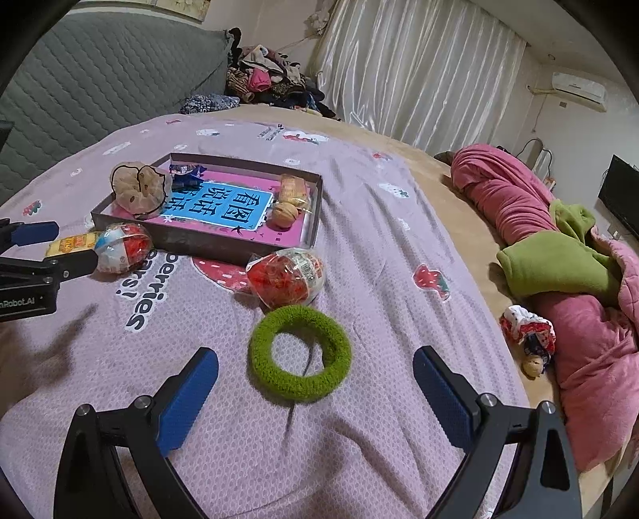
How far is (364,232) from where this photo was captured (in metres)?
0.346

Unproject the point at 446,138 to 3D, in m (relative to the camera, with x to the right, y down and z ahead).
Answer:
(1.465, -1.593, 2.159)

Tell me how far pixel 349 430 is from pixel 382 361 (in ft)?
0.231

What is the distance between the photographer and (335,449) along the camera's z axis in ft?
0.447

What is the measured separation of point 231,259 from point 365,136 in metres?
1.171

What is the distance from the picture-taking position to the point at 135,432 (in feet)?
0.154

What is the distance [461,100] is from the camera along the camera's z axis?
5.903 feet

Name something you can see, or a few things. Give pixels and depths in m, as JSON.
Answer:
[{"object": "lilac strawberry-print bedspread", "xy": [380, 239], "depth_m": 0.344}, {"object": "biscuit pack", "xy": [293, 187], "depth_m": 0.349}, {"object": "blue-and-white wrapped egg", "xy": [123, 248], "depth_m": 0.185}, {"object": "beige scrunchie", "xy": [137, 191], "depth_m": 0.252}, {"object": "red wrapped egg", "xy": [286, 277], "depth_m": 0.200}, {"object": "shallow dark tray", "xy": [199, 243], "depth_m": 0.240}]

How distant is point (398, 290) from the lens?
0.266 meters

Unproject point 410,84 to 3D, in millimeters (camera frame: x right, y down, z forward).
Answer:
(948, -1985, 1771)

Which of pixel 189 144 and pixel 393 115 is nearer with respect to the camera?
pixel 189 144

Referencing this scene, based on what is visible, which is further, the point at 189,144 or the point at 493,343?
the point at 189,144

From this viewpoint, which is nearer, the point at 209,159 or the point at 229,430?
the point at 229,430

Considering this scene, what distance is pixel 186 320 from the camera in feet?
0.597

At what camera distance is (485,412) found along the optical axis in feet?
0.190

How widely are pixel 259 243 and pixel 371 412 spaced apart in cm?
18.4

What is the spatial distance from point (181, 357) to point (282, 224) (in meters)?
0.204

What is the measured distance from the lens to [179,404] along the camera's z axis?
6.9cm
